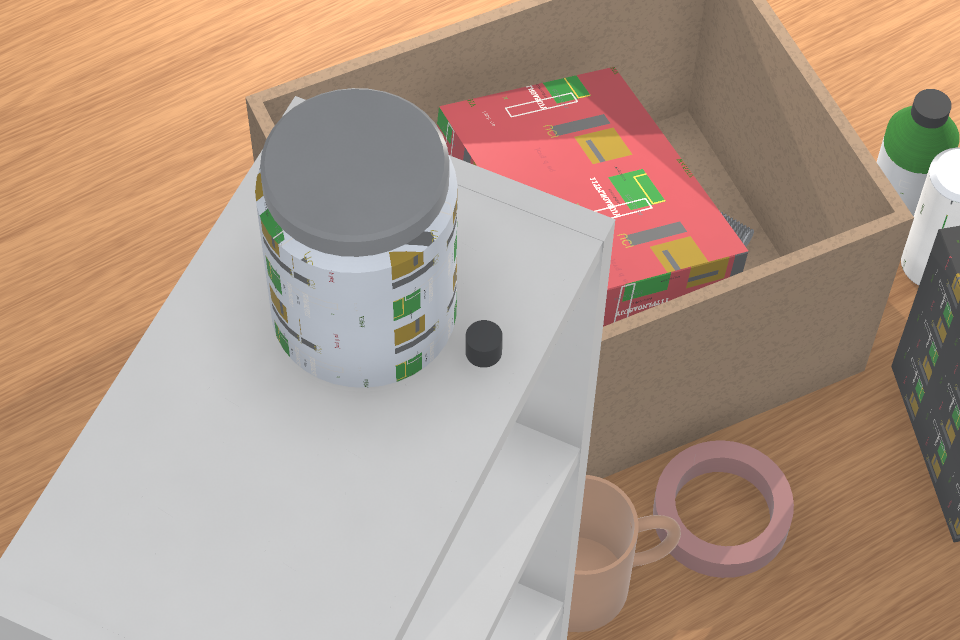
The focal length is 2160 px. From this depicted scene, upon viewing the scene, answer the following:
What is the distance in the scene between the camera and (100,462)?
3.175 feet

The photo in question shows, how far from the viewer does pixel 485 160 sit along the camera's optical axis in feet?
5.317

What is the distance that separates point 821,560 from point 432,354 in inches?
29.44

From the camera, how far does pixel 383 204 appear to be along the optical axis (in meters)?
0.894

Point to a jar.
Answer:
(359,236)

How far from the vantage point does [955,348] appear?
1.585 metres

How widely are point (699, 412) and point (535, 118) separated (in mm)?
260

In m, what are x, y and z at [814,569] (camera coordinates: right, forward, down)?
(0.256, 1.653, 0.191)

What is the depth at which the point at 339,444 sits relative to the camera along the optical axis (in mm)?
974

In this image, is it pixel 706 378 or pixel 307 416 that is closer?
pixel 307 416

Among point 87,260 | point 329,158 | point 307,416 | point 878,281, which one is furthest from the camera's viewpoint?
point 87,260

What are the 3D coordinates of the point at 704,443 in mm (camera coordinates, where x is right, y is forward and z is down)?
(175, 1682, 96)

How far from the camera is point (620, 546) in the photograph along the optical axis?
64.14 inches

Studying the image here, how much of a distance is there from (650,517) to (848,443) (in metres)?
0.221

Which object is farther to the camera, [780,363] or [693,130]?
[693,130]

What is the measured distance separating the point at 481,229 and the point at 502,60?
0.679m

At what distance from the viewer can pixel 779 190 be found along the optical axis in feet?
5.737

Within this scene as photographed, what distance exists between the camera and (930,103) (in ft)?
5.639
